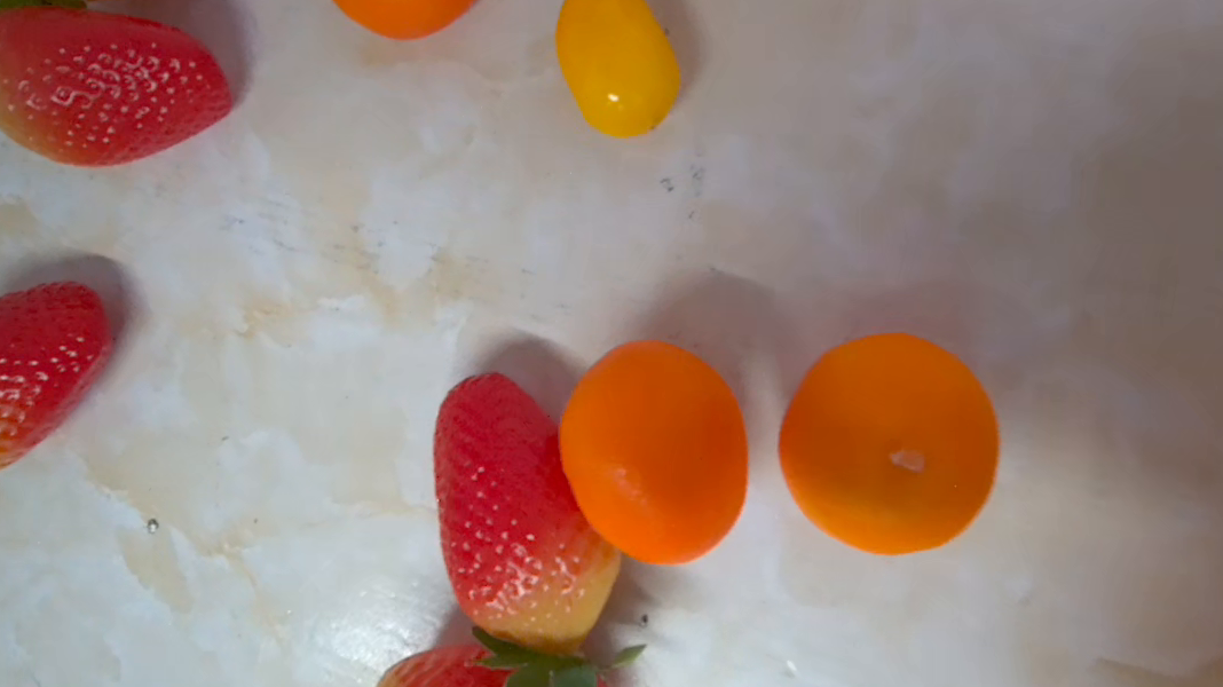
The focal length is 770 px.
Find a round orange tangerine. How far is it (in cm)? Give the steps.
Location: (890, 433)
Edges: (843, 542), (939, 348)
Span in the image = √((939 - 843)² + (542 - 348)²) = 216 px
True span ≈ 4.2 cm
Distance = focal length · true span / span in the image = 770 · 4.2 / 216 = 15.0 cm
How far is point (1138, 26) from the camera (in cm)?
17.3
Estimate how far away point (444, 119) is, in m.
0.202
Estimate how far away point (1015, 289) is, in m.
0.177
